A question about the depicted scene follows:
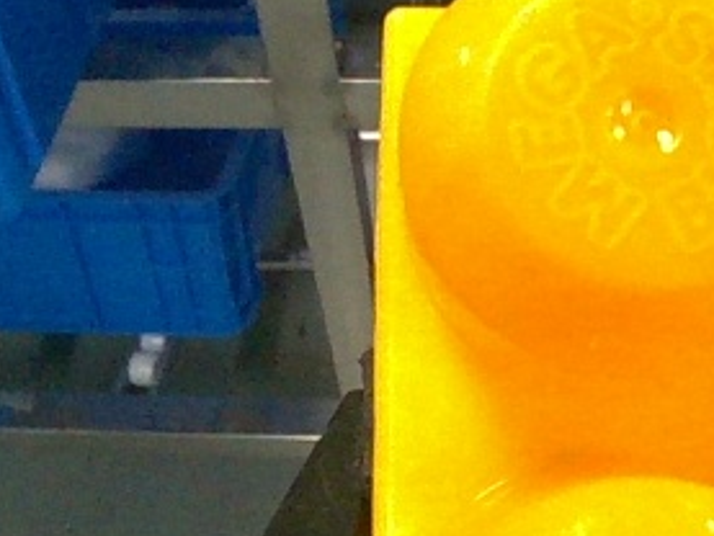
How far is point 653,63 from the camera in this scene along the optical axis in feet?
0.196

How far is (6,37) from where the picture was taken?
490 millimetres

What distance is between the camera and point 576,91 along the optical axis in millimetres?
60

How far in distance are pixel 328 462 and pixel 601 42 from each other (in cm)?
4.1

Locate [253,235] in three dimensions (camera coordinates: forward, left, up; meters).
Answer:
(0.977, 0.092, 0.030)

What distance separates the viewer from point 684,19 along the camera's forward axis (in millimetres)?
60

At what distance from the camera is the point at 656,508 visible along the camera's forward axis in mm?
61

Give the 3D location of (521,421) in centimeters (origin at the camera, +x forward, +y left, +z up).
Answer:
(7.0, -1.1, -1.0)

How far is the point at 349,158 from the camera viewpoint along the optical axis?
2.042 ft

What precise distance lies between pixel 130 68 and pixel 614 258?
56.8cm

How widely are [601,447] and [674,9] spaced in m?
0.029

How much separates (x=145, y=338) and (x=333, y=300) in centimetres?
31.3

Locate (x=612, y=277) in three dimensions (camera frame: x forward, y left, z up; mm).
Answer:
(59, -14, -1)

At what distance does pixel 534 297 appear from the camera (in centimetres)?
6.2

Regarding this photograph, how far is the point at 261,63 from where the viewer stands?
1.931ft

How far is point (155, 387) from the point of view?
3.226 ft

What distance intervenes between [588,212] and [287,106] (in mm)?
543

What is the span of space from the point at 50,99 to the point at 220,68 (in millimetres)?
93
